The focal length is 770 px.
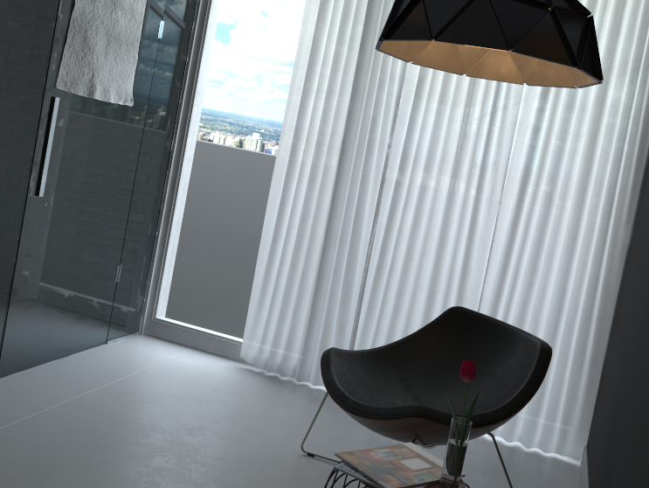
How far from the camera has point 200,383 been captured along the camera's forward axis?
12.8 feet

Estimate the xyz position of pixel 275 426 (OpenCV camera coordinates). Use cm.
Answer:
(-22, 82, 354)

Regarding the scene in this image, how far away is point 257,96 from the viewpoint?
433 centimetres

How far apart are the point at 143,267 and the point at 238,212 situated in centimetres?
63

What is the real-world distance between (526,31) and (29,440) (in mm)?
2308

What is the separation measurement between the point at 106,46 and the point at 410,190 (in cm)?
165

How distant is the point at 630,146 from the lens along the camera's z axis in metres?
3.63

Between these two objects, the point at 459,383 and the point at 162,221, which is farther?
the point at 162,221

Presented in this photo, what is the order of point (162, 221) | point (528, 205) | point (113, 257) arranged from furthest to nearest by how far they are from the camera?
point (162, 221)
point (113, 257)
point (528, 205)

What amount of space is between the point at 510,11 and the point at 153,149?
2.84m

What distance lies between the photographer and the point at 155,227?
447cm

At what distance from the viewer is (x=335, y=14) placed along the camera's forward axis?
4.04 m

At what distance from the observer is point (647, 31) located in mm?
3568

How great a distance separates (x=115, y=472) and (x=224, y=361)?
5.12 ft

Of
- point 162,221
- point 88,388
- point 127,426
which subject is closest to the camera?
point 127,426

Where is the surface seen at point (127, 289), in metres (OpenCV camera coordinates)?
(-1.10, 0.25, 4.33)

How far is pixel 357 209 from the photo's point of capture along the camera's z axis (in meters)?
4.02

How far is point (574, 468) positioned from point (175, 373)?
2.00 meters

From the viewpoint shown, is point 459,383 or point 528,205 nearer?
point 459,383

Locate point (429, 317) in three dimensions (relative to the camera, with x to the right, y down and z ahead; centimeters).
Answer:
(53, 37, 396)

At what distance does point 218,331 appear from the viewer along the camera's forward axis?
4493mm

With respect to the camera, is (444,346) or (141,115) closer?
(444,346)

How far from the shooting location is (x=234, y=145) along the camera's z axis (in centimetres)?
440
